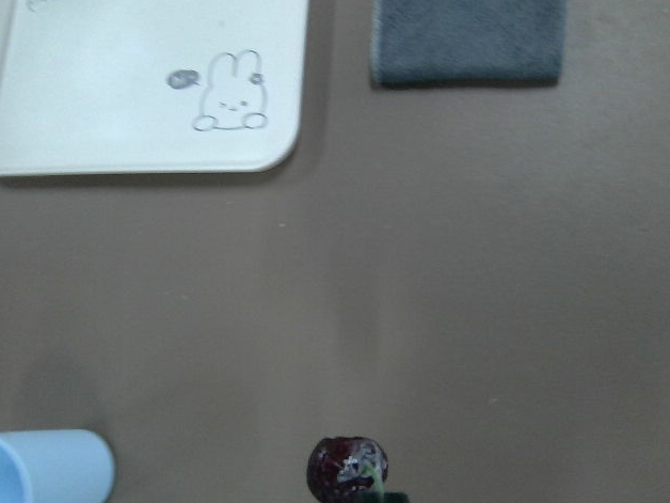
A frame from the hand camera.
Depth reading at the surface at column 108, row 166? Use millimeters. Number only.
387
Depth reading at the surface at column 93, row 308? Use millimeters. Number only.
371
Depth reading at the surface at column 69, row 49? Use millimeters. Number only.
423
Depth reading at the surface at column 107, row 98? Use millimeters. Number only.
401
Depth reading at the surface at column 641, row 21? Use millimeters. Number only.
300
